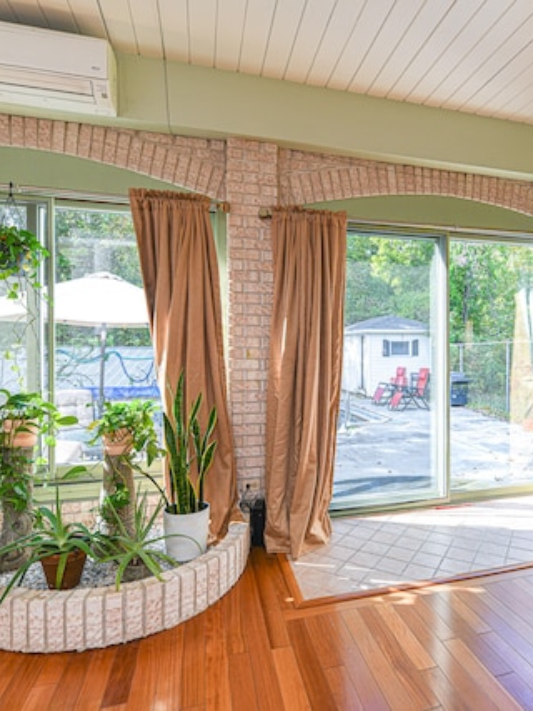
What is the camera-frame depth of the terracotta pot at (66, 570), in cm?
218.9
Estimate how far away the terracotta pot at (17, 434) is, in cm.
244.1
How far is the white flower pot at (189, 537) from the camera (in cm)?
244.5
